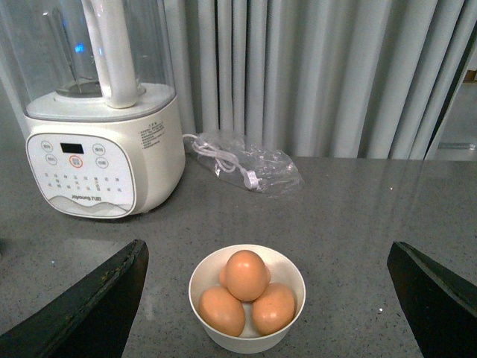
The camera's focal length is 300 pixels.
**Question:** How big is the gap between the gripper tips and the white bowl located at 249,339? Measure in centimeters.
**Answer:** Approx. 19.1 cm

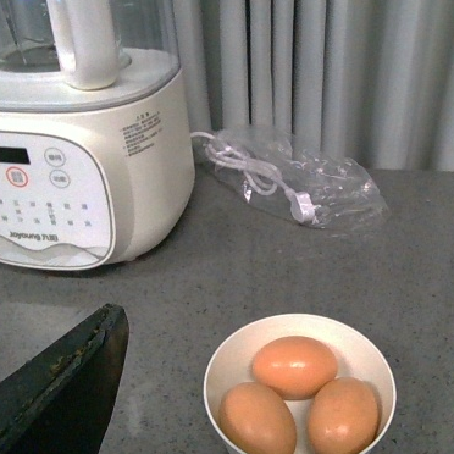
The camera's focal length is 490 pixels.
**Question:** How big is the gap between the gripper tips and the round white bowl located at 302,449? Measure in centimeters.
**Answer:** Approx. 23.8 cm

